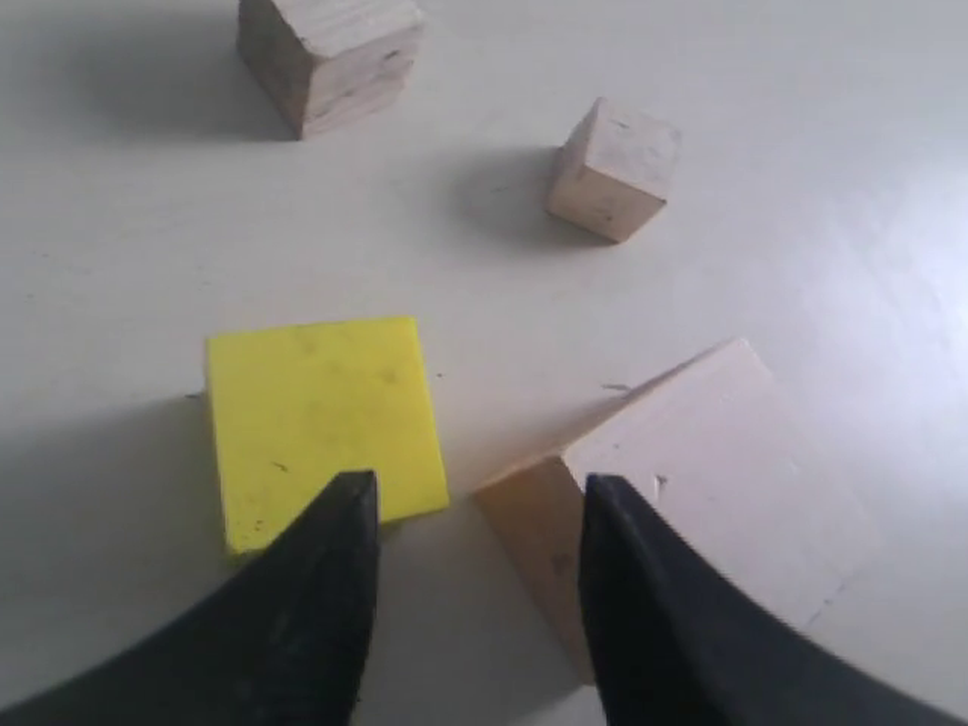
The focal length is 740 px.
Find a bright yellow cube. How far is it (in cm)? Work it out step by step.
Pixel: (313, 401)
Endpoints: (217, 447), (432, 411)
Size in the image = √((432 − 217)² + (447 − 411)²) = 218 px
True size ≈ 5.9 cm
Distance from the camera = focal length × true size ÷ size in the image = 740 × 5.9 ÷ 218 = 20.0 cm
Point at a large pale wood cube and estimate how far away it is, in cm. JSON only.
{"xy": [330, 59], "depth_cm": 26.6}
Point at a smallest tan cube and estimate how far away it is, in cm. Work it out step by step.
Pixel: (616, 162)
Endpoints: (590, 230), (641, 114)
Size in the image = √((641 − 590)² + (230 − 114)²) = 127 px
True size ≈ 5.2 cm
Distance from the camera = focal length × true size ÷ size in the image = 740 × 5.2 ÷ 127 = 30.3 cm
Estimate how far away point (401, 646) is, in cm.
25.0
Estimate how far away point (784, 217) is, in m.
0.375
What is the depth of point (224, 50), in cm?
30.7
